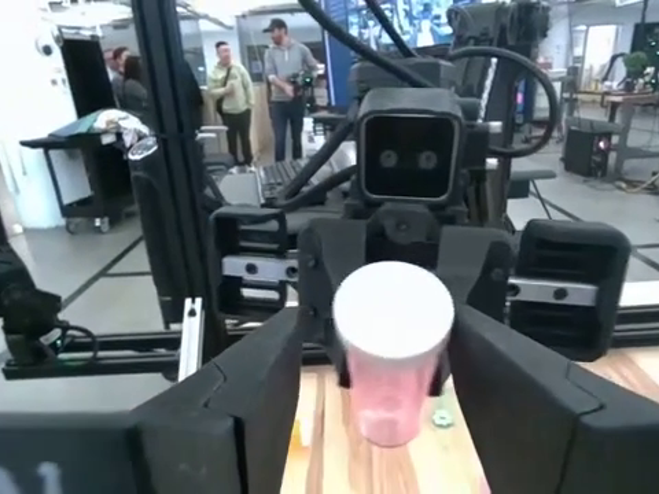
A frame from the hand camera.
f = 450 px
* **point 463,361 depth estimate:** 95mm
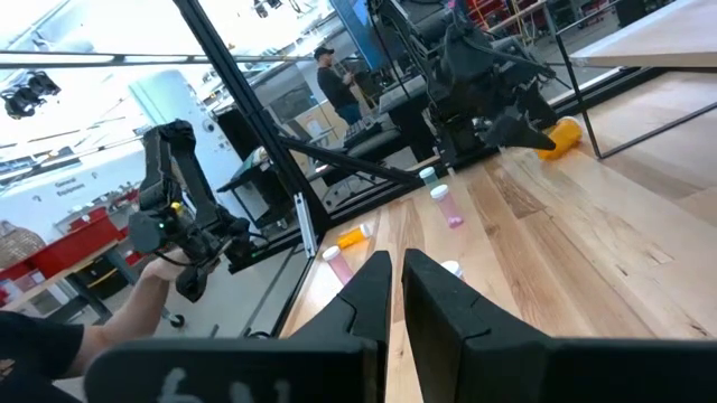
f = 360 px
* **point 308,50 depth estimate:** 4228mm
